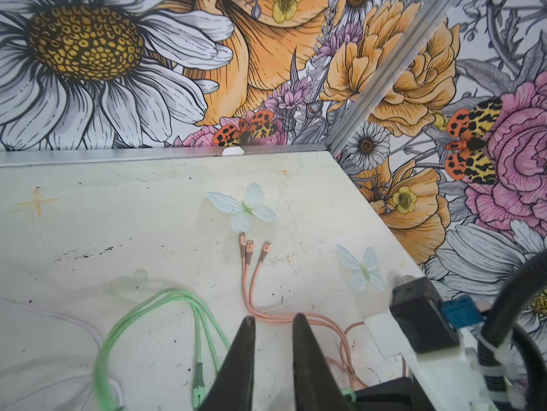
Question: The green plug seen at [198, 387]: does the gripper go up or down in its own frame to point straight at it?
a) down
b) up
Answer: a)

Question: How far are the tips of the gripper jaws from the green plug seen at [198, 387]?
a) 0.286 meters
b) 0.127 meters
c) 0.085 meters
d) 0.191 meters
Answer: d)

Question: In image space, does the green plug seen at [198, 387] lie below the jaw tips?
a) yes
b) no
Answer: a)

